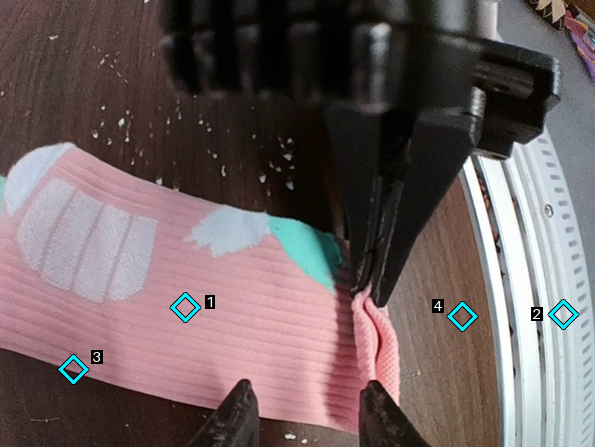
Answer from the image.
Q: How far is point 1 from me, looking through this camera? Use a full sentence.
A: The estimated depth of point 1 from the camera is 119 mm.
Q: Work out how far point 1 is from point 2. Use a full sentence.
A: distance from point 1 to point 2 is roughly 247 mm
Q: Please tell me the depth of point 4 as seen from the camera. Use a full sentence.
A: Point 4 sits 153 mm from the camera.
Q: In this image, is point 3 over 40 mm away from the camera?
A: yes
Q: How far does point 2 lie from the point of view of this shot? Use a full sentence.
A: The estimated depth of point 2 from the camera is 172 mm.
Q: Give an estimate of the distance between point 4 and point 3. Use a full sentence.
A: The estimated distance from point 3 to point 4 is 194 mm.
